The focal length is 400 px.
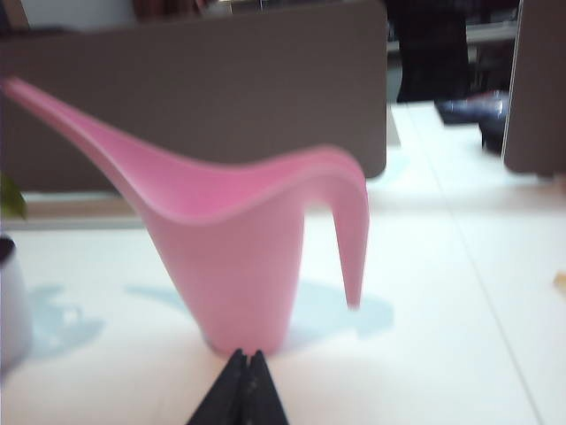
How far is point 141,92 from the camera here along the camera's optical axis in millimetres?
737

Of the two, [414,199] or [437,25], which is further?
[437,25]

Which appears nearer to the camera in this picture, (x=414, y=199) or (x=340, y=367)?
(x=340, y=367)

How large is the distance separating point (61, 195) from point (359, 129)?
2.203 feet

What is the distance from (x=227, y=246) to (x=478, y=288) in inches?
12.82

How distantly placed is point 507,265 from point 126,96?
0.682 meters

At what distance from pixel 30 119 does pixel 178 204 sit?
60.8 centimetres

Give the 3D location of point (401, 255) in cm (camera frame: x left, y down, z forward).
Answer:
(-16.1, 6.3, 57.0)

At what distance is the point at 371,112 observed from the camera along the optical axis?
0.703 meters

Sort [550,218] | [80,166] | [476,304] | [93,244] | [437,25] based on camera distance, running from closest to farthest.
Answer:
[476,304] → [550,218] → [93,244] → [80,166] → [437,25]

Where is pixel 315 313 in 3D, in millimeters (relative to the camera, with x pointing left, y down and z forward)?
(-32, 122, 478)

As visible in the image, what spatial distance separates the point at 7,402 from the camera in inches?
15.96

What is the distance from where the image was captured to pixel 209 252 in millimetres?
345

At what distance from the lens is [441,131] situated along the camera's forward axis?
3.514ft

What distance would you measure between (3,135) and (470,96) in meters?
2.671

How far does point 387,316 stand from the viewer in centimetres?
46.2

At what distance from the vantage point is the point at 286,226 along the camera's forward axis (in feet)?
1.138

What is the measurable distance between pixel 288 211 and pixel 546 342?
29.7 centimetres

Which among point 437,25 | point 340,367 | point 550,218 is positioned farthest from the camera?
point 437,25

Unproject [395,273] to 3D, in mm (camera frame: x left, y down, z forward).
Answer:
(-143, 82, 534)

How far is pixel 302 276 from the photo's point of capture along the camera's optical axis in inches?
21.68

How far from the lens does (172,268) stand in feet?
1.254

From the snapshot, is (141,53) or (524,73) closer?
(524,73)
